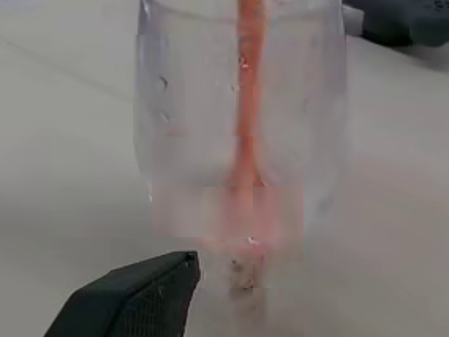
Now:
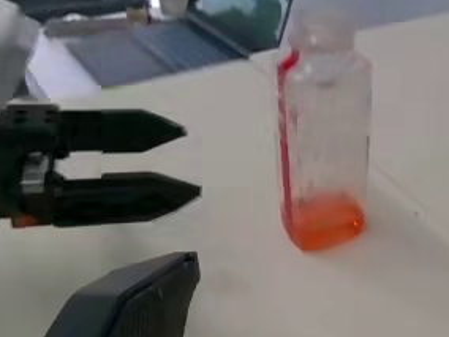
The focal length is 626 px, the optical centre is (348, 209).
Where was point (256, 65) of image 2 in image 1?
out of view
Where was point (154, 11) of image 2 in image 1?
out of view
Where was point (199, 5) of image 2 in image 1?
out of view
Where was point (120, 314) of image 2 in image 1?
on the gripper
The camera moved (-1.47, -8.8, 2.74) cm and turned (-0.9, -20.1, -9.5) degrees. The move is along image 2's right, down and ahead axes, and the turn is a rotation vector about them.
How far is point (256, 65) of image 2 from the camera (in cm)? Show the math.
Same point in image 1: out of view, so can't triangulate
Depth ≈ 70.2 cm
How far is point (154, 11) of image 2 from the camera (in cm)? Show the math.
Same point in image 1: out of view, so can't triangulate
Depth ≈ 127.8 cm
